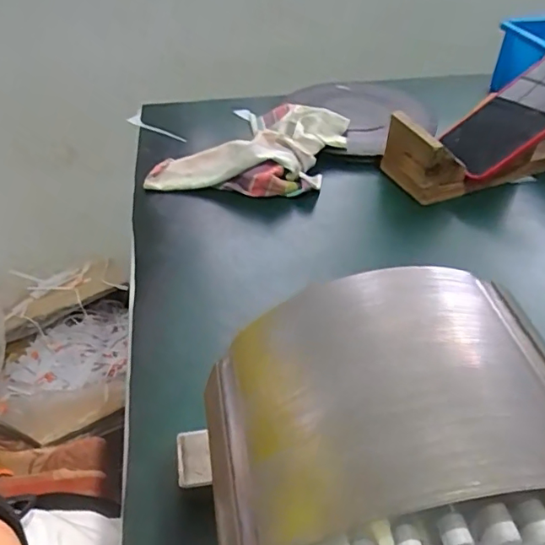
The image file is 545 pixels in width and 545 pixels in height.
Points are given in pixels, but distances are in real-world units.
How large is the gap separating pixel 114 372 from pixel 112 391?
0.18m

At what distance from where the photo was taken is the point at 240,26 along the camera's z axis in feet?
4.11

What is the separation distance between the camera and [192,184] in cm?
56.2

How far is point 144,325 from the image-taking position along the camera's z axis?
427 mm

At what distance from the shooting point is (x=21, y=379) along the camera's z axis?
0.96m

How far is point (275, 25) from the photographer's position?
117.3 centimetres

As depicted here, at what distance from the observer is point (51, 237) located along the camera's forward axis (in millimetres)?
1303

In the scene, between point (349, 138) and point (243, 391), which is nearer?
point (243, 391)

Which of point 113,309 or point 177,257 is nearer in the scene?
point 177,257

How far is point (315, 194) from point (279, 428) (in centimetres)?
39.2

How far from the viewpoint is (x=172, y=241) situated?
52.2 centimetres

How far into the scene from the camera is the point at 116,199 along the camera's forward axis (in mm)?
1244

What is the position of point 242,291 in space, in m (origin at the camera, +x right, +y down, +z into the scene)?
(-0.027, 0.017, 0.460)

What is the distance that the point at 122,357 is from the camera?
99.8 cm

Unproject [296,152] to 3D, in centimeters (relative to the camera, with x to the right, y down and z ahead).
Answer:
(2.4, -12.8, 56.6)

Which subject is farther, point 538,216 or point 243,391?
point 538,216

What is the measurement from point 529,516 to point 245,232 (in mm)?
400

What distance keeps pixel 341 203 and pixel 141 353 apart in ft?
0.91

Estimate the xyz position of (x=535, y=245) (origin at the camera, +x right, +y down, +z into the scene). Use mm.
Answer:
(253, -26, 522)

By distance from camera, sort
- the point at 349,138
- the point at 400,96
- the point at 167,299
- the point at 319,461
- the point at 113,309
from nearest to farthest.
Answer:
the point at 319,461 < the point at 167,299 < the point at 349,138 < the point at 400,96 < the point at 113,309

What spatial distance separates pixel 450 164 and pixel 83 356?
773mm

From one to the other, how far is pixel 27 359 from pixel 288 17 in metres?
0.87

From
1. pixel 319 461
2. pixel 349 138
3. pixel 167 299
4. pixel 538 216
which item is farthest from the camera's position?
pixel 349 138
